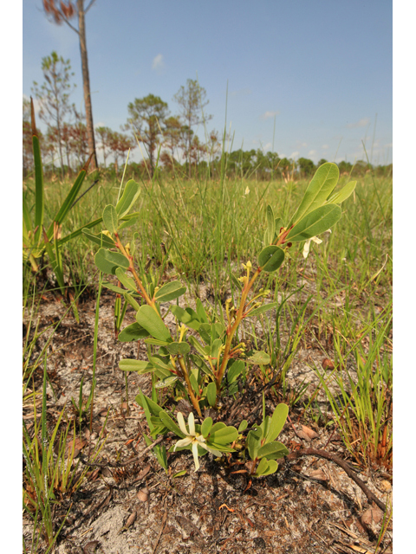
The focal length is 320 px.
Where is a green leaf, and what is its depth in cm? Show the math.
Position in the image: (37, 181)
Edge pixels: (32, 110), (39, 236)
Size in pixels = sqrt((39 - 32)^2 + (236 - 110)^2) = 126 px
Physical size ≈ 21.4 cm
Distance from the camera = focal length * physical size / size in pixels = 320 * 21.4 / 126 = 54.3 cm
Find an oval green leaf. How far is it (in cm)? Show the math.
Position in the image: (317, 190)
Edge pixels: (289, 225), (335, 164)
Size in pixels = sqrt((335 - 289)^2 + (225 - 164)^2) = 76 px
Physical size ≈ 5.6 cm
Distance from the camera = focal length * physical size / size in pixels = 320 * 5.6 / 76 = 23.6 cm
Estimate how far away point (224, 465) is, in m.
0.33
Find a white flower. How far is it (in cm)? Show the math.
Position in the image: (192, 439)
Edge pixels: (178, 412), (198, 468)
Size in pixels = sqrt((198 - 178)^2 + (468 - 412)^2) = 59 px
Physical size ≈ 4.7 cm
Distance from the camera = focal length * physical size / size in pixels = 320 * 4.7 / 59 = 25.5 cm
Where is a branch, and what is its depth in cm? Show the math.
Position in the image: (344, 467)
Edge pixels: (303, 448), (385, 505)
Size in pixels = sqrt((385 - 303)^2 + (505 - 448)^2) = 100 px
Physical size ≈ 9.9 cm
Distance from the camera = focal length * physical size / size in pixels = 320 * 9.9 / 100 = 31.7 cm
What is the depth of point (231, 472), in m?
0.32
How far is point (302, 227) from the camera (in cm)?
24.2
